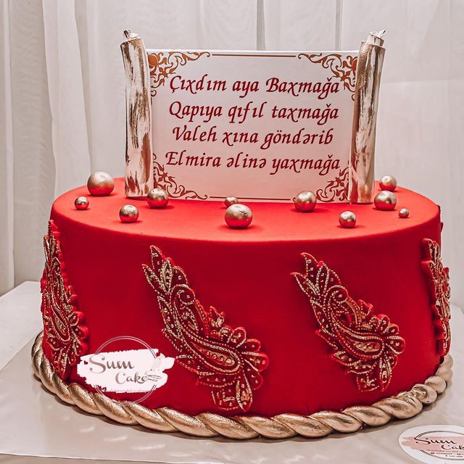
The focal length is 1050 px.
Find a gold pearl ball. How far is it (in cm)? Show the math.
Location: (238, 216)
Endpoints: (224, 216), (252, 216)
Size in pixels = 252 − 224 = 28 px
True size ≈ 2.1 cm
Depth = focal length × true size / size in pixels = 1050 × 2.1 / 28 = 78.8 cm
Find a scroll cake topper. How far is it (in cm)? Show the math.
Location: (145, 126)
Endpoints: (127, 119), (375, 119)
Size in pixels = 375 − 127 = 248 px
True size ≈ 20.4 cm
Depth = focal length × true size / size in pixels = 1050 × 20.4 / 248 = 86.4 cm
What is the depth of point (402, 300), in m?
0.789
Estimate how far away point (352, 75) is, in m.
0.860
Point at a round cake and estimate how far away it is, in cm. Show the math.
Location: (250, 307)
Endpoints: (44, 295), (447, 318)
Size in pixels = √((447 − 44)² + (318 − 295)²) = 404 px
True size ≈ 29.6 cm
Depth = focal length × true size / size in pixels = 1050 × 29.6 / 404 = 76.9 cm
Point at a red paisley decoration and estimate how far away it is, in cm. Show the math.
Location: (206, 338)
Endpoints: (150, 248), (251, 402)
Size in pixels = √((251 − 150)² + (402 − 248)²) = 184 px
True size ≈ 13.3 cm
Depth = focal length × true size / size in pixels = 1050 × 13.3 / 184 = 75.9 cm
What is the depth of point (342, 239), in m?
0.754
